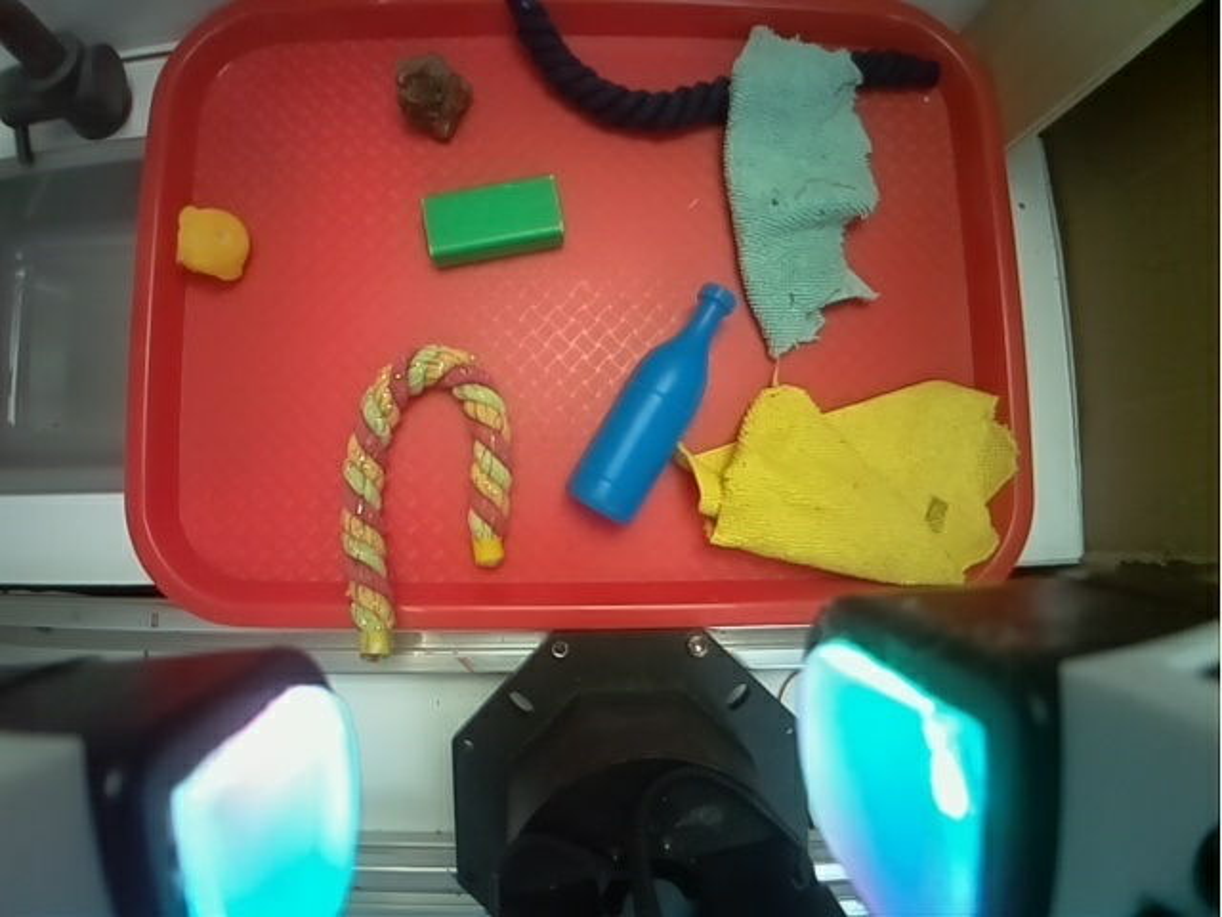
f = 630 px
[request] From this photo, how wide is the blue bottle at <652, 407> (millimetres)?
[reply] 31mm
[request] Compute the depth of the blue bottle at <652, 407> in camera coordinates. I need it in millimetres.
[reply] 256mm
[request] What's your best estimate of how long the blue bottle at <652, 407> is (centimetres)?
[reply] 10.9cm
